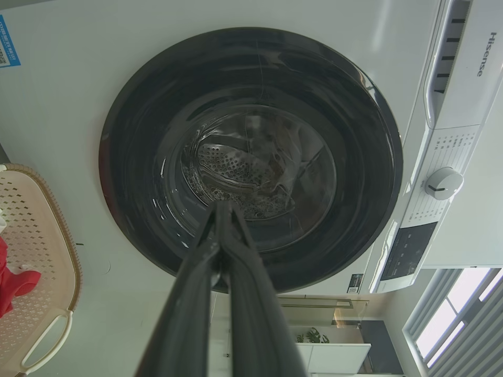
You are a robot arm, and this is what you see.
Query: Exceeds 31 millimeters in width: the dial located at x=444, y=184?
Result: Yes
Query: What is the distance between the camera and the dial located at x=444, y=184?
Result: I'd say 0.404 meters.
